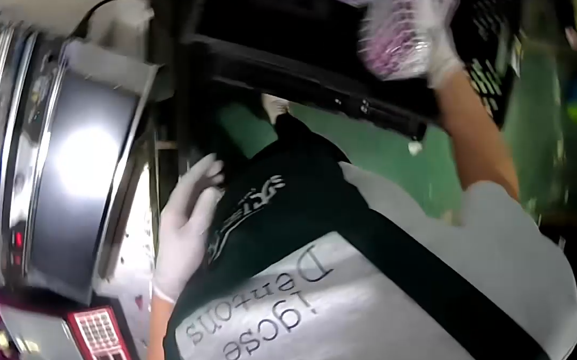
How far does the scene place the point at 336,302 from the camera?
0.222 metres

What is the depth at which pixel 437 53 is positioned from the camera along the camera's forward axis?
400 millimetres

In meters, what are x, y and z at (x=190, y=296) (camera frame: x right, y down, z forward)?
(-0.090, 0.117, 0.300)

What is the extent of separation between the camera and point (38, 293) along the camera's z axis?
62.4cm

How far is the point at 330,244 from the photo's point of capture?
0.824 ft

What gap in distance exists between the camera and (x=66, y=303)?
2.200 ft

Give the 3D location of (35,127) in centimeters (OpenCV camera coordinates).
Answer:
(-39.5, -7.4, 40.3)

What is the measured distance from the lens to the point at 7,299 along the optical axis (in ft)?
1.920

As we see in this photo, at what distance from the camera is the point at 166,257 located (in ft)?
1.143

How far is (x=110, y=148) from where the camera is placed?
0.448 meters

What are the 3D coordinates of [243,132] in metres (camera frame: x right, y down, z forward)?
(-0.172, -0.184, 1.248)

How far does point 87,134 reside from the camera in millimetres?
431
